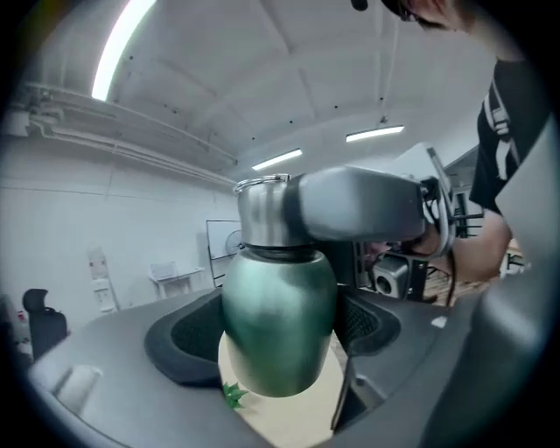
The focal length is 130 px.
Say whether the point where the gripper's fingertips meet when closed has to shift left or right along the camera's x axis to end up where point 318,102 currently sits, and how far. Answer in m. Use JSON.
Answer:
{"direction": "right", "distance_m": 0.778}

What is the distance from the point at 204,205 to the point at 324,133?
3.493 m

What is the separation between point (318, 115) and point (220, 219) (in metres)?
3.507

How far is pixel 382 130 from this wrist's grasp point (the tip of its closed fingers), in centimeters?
308.9

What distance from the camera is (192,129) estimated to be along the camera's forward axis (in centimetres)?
221.8

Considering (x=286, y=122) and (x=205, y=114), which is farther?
(x=286, y=122)

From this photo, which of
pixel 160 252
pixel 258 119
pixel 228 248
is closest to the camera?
pixel 160 252

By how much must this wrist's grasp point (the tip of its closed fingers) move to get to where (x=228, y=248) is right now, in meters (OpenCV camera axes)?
(-1.246, 0.554, 2.980)

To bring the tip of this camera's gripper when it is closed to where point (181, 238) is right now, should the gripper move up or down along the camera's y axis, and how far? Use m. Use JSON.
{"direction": "down", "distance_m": 0.252}

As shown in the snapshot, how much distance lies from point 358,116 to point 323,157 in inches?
56.41

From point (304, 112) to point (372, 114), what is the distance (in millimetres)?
1557

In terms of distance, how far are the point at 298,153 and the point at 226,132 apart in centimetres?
179.0

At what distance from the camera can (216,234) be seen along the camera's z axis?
2862 millimetres

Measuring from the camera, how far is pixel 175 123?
1902mm

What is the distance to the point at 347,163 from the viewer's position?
3.183 m

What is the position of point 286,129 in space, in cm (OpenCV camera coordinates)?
(17.4, -227.1, 277.4)

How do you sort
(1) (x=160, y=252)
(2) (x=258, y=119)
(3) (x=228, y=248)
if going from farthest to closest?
1. (3) (x=228, y=248)
2. (2) (x=258, y=119)
3. (1) (x=160, y=252)

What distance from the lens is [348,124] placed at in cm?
252.6

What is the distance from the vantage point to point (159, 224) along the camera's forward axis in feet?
6.361

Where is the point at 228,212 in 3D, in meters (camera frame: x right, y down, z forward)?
(-1.457, -0.324, 3.661)

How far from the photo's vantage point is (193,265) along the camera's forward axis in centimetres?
244.9

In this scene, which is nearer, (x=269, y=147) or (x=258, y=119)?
(x=258, y=119)

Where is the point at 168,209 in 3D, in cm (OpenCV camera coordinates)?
(-216.8, -27.1, 213.3)

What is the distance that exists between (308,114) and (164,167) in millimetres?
3107

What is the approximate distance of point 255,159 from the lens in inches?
147.76

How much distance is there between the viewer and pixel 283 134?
2.794 meters

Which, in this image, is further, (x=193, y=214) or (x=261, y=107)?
(x=193, y=214)
